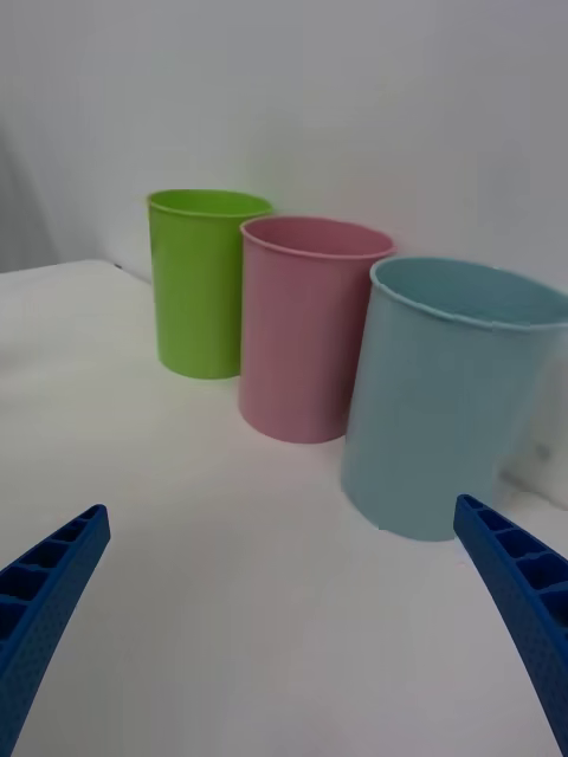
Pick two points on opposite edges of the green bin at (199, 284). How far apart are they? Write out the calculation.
Actual size ~ 26.8 cm
Edge pixels: (210, 189), (210, 379)
Size in pixels = 379 - 189 = 190 px
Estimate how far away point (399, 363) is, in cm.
36.2
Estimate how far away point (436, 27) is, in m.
0.426
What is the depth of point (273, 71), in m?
0.565
